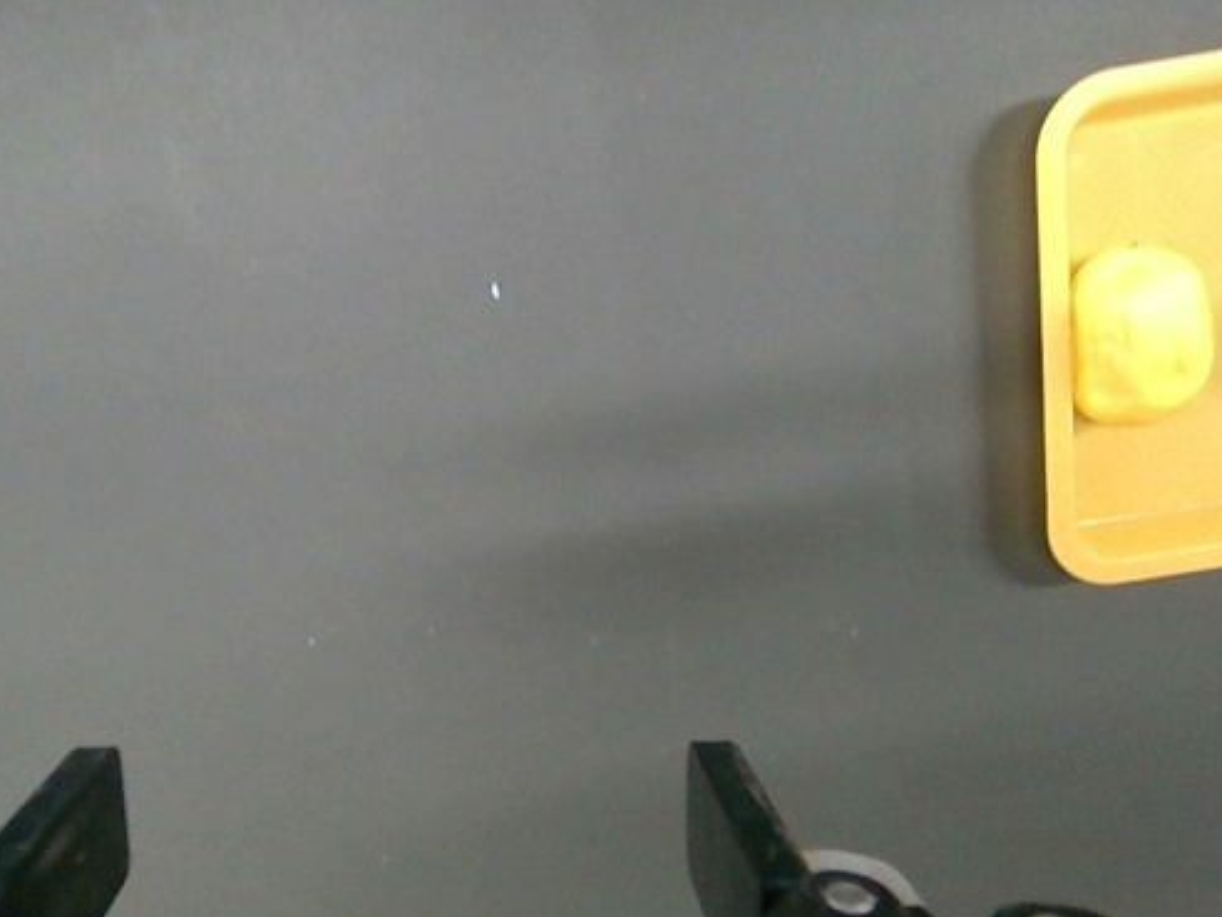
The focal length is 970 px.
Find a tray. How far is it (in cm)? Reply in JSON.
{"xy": [1136, 542], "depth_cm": 51.9}
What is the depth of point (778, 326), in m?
0.51
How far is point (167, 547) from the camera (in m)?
0.53
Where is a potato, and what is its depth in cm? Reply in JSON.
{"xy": [1141, 331], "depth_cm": 46.3}
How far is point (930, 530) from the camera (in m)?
0.54
